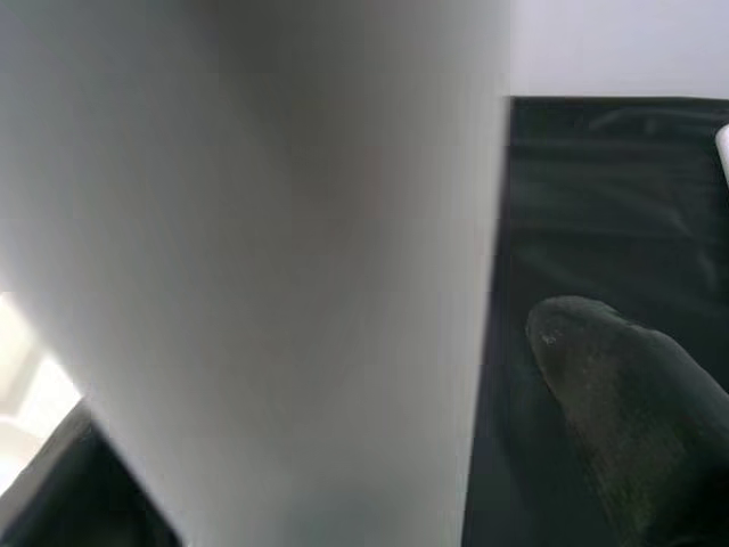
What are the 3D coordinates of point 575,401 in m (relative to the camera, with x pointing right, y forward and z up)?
(0.035, 0.077, -0.022)

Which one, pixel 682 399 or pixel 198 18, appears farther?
pixel 198 18

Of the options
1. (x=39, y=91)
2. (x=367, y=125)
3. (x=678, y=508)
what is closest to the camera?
(x=678, y=508)

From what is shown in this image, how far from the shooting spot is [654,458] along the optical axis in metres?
0.065

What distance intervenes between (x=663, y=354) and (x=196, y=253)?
8.7cm

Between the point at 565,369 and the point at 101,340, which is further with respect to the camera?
the point at 101,340

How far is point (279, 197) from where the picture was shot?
0.093 meters

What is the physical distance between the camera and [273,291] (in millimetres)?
88

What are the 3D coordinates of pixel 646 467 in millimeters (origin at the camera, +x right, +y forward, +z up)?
(40, 65, -28)

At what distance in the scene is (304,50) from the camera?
7.6 cm

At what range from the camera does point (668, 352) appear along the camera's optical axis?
0.260 feet

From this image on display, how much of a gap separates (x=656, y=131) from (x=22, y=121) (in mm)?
976

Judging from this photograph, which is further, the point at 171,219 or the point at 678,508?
the point at 171,219

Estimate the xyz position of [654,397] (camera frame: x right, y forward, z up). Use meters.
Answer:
(0.043, 0.068, -0.019)

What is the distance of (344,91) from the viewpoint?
0.249 ft

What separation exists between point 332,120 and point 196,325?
1.85 inches

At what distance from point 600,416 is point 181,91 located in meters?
0.089

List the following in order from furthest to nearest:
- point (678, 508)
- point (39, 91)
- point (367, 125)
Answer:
1. point (39, 91)
2. point (367, 125)
3. point (678, 508)

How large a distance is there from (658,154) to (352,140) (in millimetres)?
956

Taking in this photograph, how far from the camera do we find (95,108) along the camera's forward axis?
11.3 centimetres

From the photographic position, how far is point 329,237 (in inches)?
3.65

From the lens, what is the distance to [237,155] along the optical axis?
9.5cm
